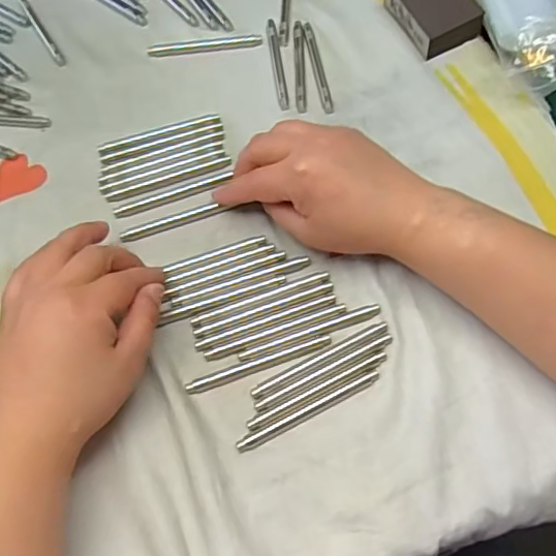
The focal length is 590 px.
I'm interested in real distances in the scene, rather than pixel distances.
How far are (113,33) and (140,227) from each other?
200 mm

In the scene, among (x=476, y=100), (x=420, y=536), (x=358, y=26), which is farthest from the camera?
(x=358, y=26)

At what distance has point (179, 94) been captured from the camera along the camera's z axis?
1.540 ft

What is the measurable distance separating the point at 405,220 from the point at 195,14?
288 mm

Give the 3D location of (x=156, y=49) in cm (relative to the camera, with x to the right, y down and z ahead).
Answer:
(-10.2, -19.2, 49.4)

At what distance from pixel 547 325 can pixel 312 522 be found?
0.559ft

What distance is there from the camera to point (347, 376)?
35.7 centimetres

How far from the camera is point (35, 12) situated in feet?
1.702

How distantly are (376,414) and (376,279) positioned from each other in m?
0.089

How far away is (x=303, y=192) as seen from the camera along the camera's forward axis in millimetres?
357

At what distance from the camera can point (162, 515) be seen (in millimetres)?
326

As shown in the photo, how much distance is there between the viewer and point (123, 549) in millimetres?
322

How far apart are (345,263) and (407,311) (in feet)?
0.169

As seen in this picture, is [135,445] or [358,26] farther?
[358,26]

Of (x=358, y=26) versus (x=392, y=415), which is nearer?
(x=392, y=415)

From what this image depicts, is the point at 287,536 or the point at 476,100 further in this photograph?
the point at 476,100

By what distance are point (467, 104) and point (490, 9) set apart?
0.285 feet

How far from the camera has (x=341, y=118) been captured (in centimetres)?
45.5

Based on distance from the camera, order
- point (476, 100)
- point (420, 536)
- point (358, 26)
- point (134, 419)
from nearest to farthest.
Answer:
point (420, 536) < point (134, 419) < point (476, 100) < point (358, 26)

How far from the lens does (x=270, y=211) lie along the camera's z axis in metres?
0.396

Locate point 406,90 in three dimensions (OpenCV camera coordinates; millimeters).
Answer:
(101, -147, 462)

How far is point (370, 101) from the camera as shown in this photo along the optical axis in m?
0.461

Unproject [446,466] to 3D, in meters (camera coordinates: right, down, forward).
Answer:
(0.096, 0.107, 0.334)
